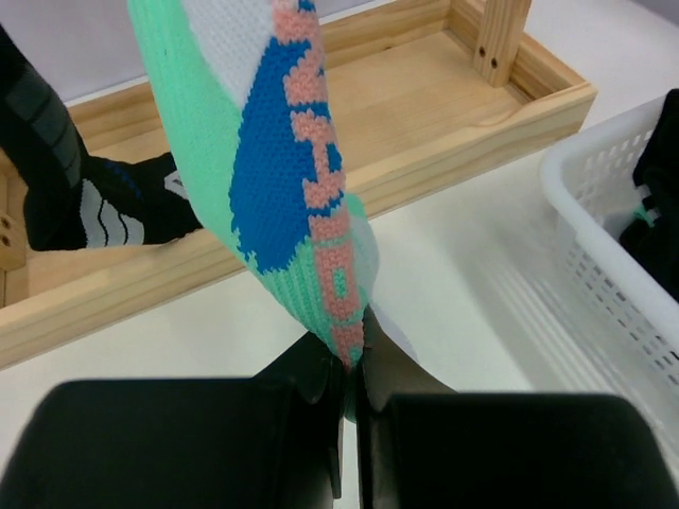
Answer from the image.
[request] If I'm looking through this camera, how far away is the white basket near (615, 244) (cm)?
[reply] I'd say 22.4 cm.
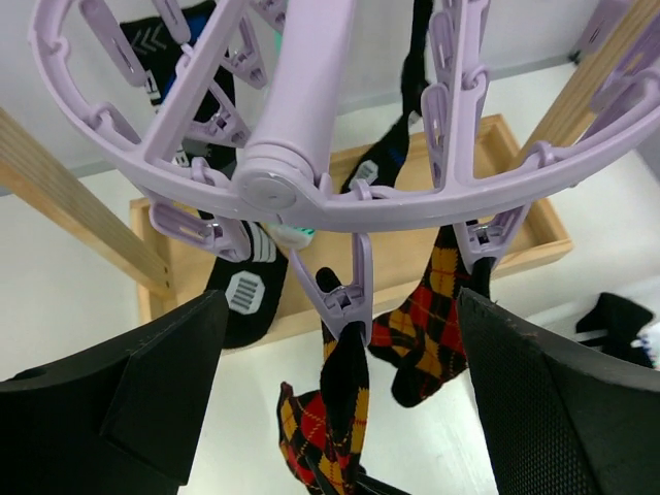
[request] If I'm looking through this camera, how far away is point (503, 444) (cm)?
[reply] I'd say 10.6 cm.
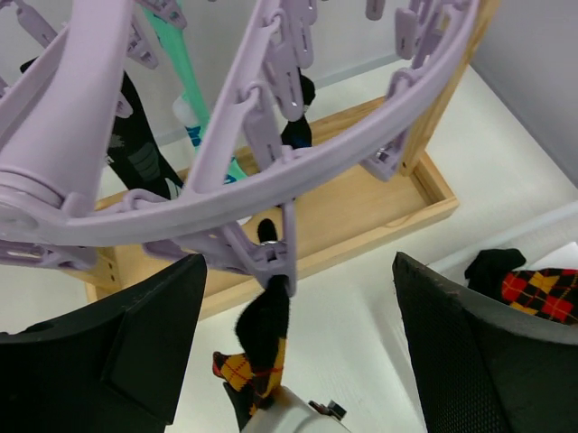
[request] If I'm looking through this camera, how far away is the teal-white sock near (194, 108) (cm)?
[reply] I'd say 47.4 cm.
